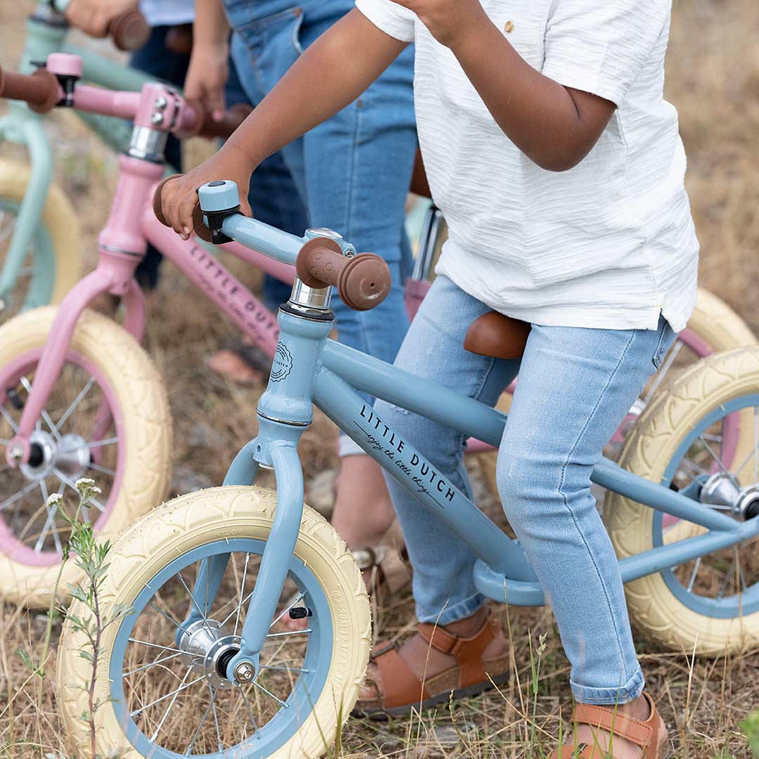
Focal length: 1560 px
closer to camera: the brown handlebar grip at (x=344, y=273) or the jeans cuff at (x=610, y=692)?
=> The brown handlebar grip, I think.
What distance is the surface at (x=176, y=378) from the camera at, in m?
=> I'd estimate 2.29 m.
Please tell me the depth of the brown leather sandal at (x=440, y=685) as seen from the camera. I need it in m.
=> That's 1.61 m.
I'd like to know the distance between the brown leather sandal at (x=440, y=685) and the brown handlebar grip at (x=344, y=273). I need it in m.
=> Best guess: 0.55 m.
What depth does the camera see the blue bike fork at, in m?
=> 1.36 m from the camera.
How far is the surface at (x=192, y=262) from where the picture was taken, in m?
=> Its depth is about 1.82 m.
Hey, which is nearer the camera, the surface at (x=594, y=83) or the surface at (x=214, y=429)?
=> The surface at (x=594, y=83).
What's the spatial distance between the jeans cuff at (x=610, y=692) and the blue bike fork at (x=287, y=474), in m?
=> About 0.37 m.
